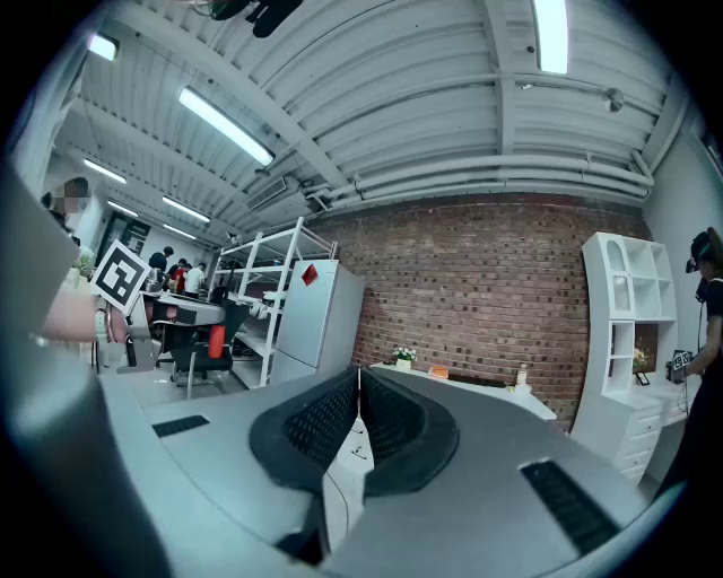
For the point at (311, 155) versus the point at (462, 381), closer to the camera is the point at (462, 381).
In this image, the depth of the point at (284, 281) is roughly 5.0 feet.
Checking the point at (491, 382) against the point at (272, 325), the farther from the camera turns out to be the point at (272, 325).
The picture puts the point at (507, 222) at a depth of 4.1 feet.
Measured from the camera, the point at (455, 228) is 5.0 feet away.
